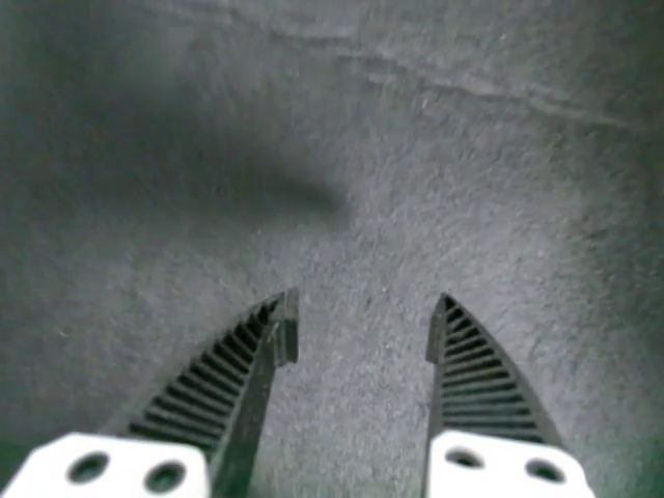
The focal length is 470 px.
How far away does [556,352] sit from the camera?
16.6 centimetres

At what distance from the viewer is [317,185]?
162 mm

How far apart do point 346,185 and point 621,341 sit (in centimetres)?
11.2

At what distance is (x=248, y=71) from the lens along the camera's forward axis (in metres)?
0.159

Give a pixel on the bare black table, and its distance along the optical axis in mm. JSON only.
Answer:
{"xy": [466, 157], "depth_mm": 161}

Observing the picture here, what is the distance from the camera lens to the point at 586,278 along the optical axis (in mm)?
164

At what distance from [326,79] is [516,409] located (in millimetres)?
119

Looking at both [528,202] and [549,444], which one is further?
[528,202]

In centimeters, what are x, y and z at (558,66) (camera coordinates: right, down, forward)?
(7.7, -6.2, 16.0)

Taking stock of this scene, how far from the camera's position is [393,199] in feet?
0.532

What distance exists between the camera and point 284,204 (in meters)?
0.162

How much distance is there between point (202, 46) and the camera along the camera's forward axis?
6.26 inches

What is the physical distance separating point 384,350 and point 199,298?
0.068m

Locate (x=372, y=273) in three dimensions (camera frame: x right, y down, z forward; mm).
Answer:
(15, 9, 164)

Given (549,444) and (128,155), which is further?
(128,155)

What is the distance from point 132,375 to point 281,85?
0.114m

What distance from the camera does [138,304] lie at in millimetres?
165
